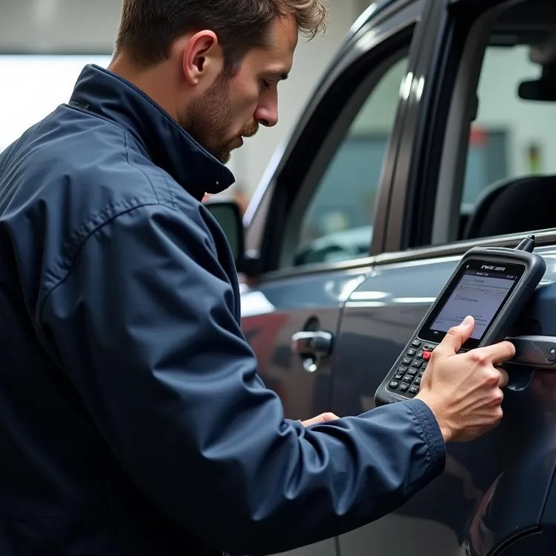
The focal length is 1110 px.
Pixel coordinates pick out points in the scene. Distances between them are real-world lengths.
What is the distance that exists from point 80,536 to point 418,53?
1.22m

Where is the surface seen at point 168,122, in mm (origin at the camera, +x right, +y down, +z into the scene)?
(-142, -202, 1434)

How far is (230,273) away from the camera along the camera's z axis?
56.8 inches

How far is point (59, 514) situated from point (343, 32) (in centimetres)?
1297

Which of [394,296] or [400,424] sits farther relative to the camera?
[394,296]

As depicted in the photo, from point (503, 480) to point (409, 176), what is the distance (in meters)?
0.82

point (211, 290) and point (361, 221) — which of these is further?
point (361, 221)

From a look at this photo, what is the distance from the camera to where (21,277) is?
1.30 metres

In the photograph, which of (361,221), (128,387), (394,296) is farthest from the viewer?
(361,221)

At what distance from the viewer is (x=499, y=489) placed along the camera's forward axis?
57.6 inches

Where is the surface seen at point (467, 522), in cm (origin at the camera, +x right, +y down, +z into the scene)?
(26, 34, 154)

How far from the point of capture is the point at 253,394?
1275 millimetres

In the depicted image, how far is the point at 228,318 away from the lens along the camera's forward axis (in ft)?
4.22

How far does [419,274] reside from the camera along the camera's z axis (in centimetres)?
187

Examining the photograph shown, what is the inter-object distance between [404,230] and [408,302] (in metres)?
0.34

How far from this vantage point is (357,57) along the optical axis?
2.50 metres

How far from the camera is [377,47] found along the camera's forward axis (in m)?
2.41

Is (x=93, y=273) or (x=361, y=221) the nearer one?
(x=93, y=273)

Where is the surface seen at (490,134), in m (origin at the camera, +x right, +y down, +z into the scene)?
(1.84, -1.24, 9.54)

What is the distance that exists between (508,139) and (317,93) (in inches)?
325

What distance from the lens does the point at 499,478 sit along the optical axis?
1.47 metres

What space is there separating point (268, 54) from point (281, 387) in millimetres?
965

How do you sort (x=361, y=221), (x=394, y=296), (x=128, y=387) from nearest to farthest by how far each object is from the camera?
(x=128, y=387)
(x=394, y=296)
(x=361, y=221)
